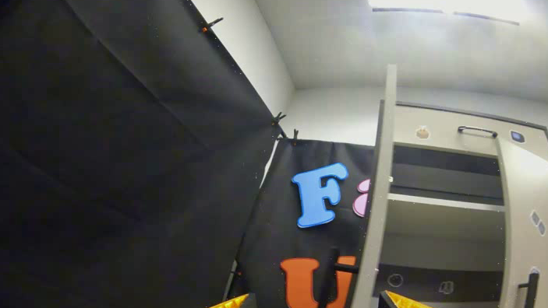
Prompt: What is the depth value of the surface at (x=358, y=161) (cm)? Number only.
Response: 101.4

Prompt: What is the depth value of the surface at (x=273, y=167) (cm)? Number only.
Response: 111.5

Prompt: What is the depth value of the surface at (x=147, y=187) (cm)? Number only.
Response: 67.2

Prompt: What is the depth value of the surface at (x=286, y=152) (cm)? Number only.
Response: 115.3

